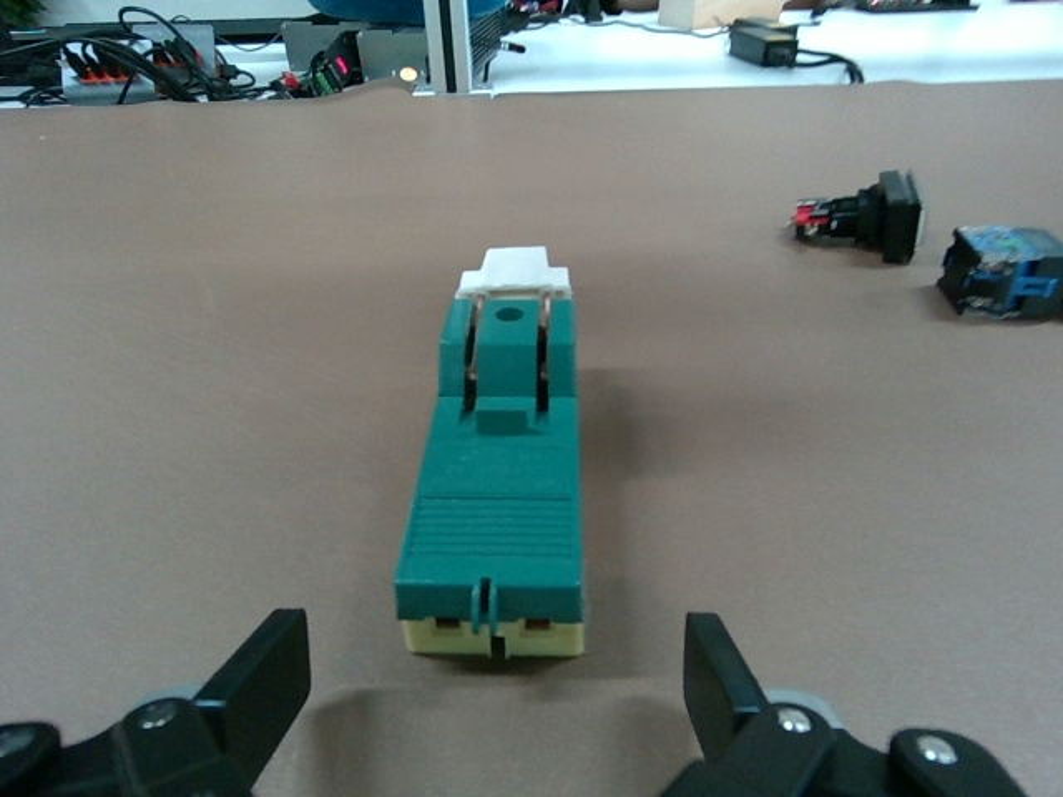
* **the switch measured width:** 42 millimeters
